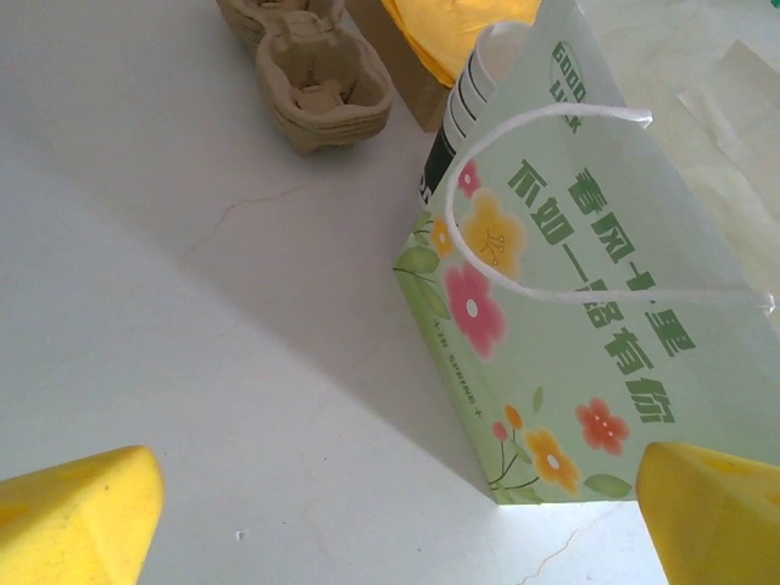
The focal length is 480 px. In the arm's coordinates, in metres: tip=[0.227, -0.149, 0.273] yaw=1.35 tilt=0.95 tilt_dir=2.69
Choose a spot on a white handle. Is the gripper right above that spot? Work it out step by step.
White handle: at (722, 297)
Going straight down, the gripper lands at: (280, 514)
Offset right in the picture ≈ 0.122 m
Offset up in the picture ≈ 0.059 m
Picture right, in the arm's axes = (cos(yaw), sin(yaw)) = (cos(1.35), sin(1.35)) = (0.219, 0.976)
Picture up, in the arm's axes = (-sin(yaw), cos(yaw)) = (-0.976, 0.219)
Move = offset right × picture right + offset up × picture up = 0.122 × (0.219, 0.976) + 0.059 × (-0.976, 0.219) = (-0.031, 0.132) m
New position = tip + move = (0.227, -0.149) + (-0.031, 0.132) = (0.196, -0.017) m
Length of the move = √((-0.031)² + 0.132²) = 0.136 m
Lined up (within 0.02 m)? 0.136 ≥ 0.02, so no
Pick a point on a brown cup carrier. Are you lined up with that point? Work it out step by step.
Brown cup carrier: at (323, 79)
Going straight down, the gripper lands at: (280, 514)
Offset right in the picture ≈ 0.002 m
Offset up in the picture ≈ 0.360 m
Picture right, in the arm's axes = (cos(yaw), sin(yaw)) = (cos(1.35), sin(1.35)) = (0.219, 0.976)
Picture up, in the arm's axes = (-sin(yaw), cos(yaw)) = (-0.976, 0.219)
Move = offset right × picture right + offset up × picture up = 0.002 × (0.219, 0.976) + 0.360 × (-0.976, 0.219) = (-0.351, 0.081) m
New position = tip + move = (0.227, -0.149) + (-0.351, 0.081) = (-0.124, -0.068) m
Length of the move = √((-0.351)² + 0.081²) = 0.360 m
Lined up (within 0.02 m)? 0.360 ≥ 0.02, so no
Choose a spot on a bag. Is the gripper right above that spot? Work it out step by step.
Bag: at (594, 326)
Going straight down, the gripper lands at: (280, 514)
Offset right in the picture ≈ 0.123 m
Offset up in the picture ≈ 0.075 m
Picture right, in the arm's axes = (cos(yaw), sin(yaw)) = (cos(1.35), sin(1.35)) = (0.219, 0.976)
Picture up, in the arm's axes = (-sin(yaw), cos(yaw)) = (-0.976, 0.219)
Move = offset right × picture right + offset up × picture up = 0.123 × (0.219, 0.976) + 0.075 × (-0.976, 0.219) = (-0.046, 0.136) m
New position = tip + move = (0.227, -0.149) + (-0.046, 0.136) = (0.181, -0.013) m
Length of the move = √((-0.046)² + 0.136²) = 0.144 m
Lined up (within 0.02 m)? 0.144 ≥ 0.02, so no
